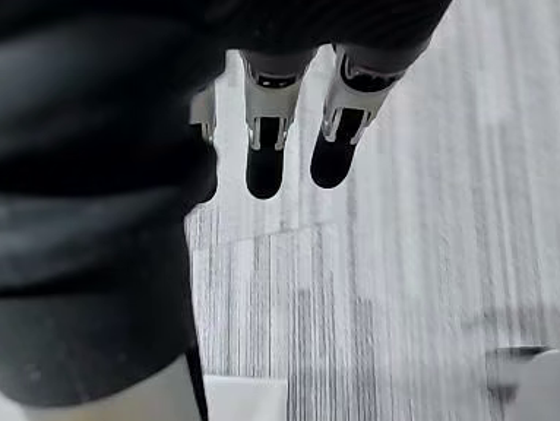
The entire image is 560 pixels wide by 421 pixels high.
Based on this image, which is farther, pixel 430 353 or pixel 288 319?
pixel 288 319

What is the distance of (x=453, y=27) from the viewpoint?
672 mm

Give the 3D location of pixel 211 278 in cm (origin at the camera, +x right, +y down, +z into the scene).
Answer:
(-13.1, 12.7, 80.4)

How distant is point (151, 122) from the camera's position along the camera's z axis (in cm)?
5.1

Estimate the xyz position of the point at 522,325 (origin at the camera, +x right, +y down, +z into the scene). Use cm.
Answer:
(27.3, 13.2, 52.0)

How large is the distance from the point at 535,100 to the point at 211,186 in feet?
2.030

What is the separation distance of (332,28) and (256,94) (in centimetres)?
7.2

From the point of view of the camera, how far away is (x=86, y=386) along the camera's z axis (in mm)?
55

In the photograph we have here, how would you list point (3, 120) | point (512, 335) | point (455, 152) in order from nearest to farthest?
1. point (3, 120)
2. point (512, 335)
3. point (455, 152)

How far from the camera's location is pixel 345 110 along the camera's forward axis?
14.6 cm

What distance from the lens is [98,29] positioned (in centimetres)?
4.4

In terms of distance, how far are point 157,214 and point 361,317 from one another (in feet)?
1.957

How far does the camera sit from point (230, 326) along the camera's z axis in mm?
746

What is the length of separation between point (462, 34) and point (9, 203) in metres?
0.715

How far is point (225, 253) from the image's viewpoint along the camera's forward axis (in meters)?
0.798

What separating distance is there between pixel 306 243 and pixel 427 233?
0.602 ft

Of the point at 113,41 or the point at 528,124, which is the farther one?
the point at 528,124

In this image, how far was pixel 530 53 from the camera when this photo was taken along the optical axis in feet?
1.988

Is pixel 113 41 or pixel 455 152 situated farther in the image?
pixel 455 152

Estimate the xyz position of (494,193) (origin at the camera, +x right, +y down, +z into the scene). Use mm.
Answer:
(259, -18, 577)

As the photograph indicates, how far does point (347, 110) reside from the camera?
0.478 feet

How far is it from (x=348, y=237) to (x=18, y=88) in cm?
63.7

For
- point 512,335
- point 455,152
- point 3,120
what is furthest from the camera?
point 455,152
